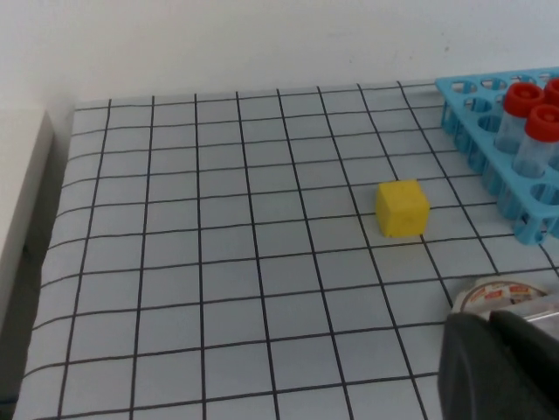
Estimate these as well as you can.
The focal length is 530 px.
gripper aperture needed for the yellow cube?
5 cm
